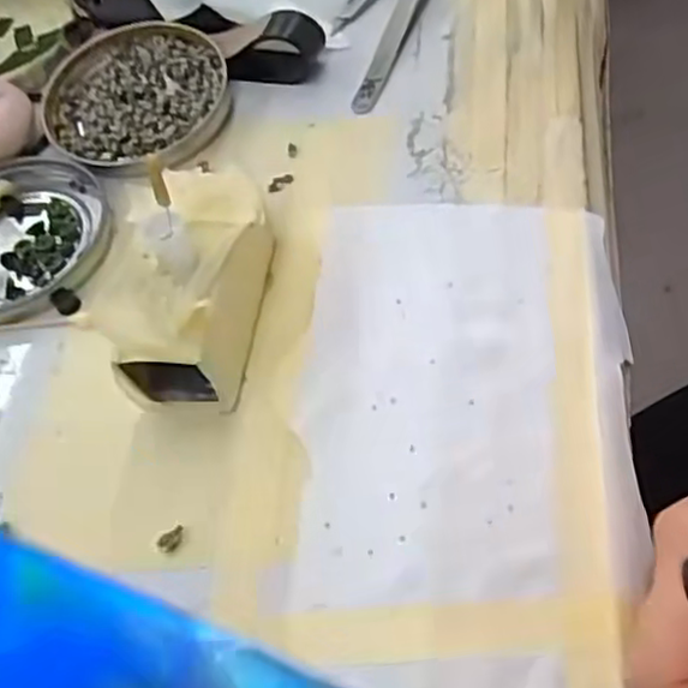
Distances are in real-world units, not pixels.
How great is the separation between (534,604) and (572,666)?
0.78 inches

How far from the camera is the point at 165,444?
274 millimetres

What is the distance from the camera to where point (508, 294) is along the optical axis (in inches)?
10.87

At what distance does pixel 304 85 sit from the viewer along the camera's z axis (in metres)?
0.37

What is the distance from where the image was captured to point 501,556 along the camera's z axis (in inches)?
8.86

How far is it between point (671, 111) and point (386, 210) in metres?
1.27

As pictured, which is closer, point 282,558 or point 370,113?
point 282,558

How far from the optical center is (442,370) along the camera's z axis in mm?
265

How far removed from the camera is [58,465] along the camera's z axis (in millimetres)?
281

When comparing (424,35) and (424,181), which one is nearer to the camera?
(424,181)

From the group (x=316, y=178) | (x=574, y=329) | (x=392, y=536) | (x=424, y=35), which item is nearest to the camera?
(x=392, y=536)

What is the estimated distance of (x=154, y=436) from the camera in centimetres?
27.7

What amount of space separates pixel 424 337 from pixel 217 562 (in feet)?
0.33

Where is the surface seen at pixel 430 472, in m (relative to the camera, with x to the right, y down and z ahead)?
(0.028, 0.041, 0.247)

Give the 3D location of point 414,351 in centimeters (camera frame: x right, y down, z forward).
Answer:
(2.6, 0.3, 27.2)

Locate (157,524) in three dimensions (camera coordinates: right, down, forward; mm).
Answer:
(-56, 57, 259)

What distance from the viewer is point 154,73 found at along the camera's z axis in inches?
14.75

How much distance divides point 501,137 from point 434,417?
130 millimetres

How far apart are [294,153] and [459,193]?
7.5cm

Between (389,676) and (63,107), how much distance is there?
0.932 feet

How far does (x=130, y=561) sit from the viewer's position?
25.4 cm

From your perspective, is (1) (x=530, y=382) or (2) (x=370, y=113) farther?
(2) (x=370, y=113)

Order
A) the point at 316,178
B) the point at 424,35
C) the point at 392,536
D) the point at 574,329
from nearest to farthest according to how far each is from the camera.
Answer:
the point at 392,536 < the point at 574,329 < the point at 316,178 < the point at 424,35
